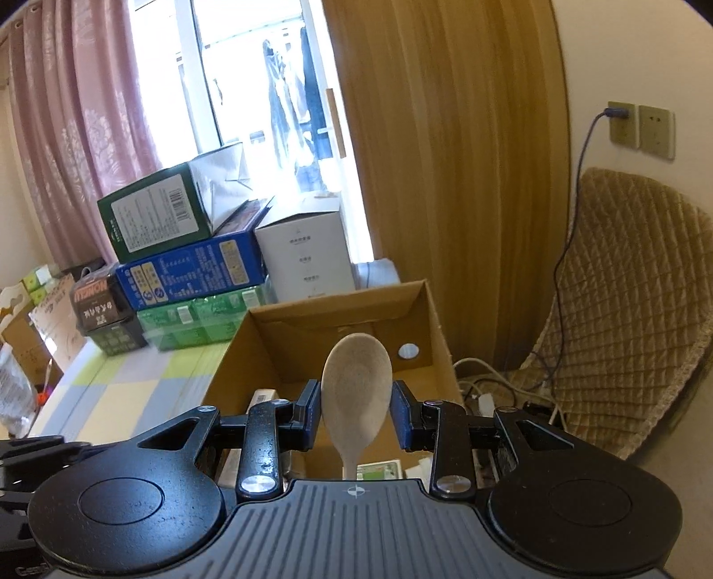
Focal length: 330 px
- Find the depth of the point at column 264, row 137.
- Approx. 166.1 cm.
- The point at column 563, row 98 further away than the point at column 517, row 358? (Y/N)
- N.
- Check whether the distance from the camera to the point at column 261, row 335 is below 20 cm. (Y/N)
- N.
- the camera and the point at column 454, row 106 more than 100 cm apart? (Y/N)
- N.
